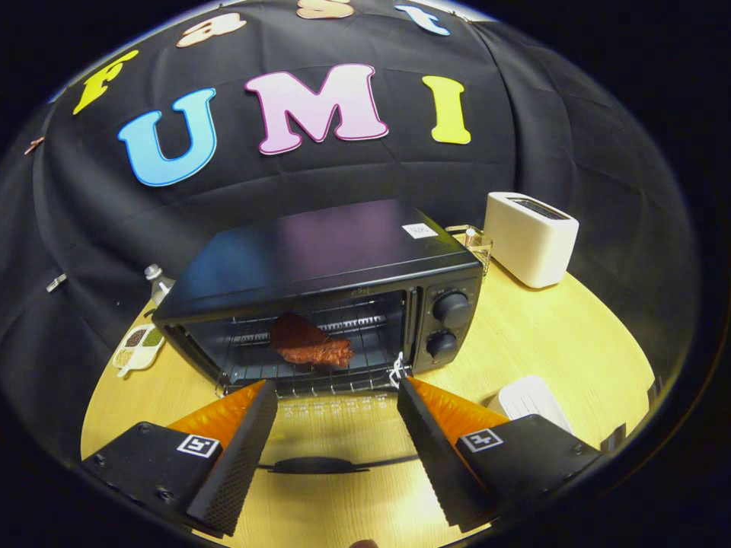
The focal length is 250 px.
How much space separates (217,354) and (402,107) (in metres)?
0.809

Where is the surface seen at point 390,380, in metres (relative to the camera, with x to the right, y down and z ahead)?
(0.032, 0.141, 0.267)

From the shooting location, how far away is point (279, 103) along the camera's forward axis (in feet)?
1.600

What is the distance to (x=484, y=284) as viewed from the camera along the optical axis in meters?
0.471

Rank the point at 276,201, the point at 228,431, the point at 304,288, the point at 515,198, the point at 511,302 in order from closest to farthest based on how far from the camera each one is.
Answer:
the point at 228,431 < the point at 304,288 < the point at 511,302 < the point at 515,198 < the point at 276,201

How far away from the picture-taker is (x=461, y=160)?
0.706 m

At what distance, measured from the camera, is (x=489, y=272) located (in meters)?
0.505

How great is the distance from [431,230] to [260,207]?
1.799 ft

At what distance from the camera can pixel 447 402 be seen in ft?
0.350

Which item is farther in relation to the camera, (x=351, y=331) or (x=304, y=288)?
(x=351, y=331)

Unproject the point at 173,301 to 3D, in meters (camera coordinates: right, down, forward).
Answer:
(-0.196, 0.030, 0.200)

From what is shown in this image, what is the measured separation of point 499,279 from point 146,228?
994 mm

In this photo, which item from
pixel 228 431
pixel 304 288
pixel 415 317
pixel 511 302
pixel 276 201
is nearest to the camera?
pixel 228 431

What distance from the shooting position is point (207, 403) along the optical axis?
26.7cm

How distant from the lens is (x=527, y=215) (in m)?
0.401

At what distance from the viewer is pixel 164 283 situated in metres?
0.305

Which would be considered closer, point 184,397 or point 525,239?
point 184,397

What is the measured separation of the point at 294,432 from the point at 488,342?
1.036 feet

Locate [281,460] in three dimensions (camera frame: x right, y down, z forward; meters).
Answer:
(-0.089, 0.252, 0.200)

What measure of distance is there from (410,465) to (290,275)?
26.9 cm

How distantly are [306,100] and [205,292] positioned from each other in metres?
0.637

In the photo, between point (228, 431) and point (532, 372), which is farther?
point (532, 372)

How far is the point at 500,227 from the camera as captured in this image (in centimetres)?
50.2
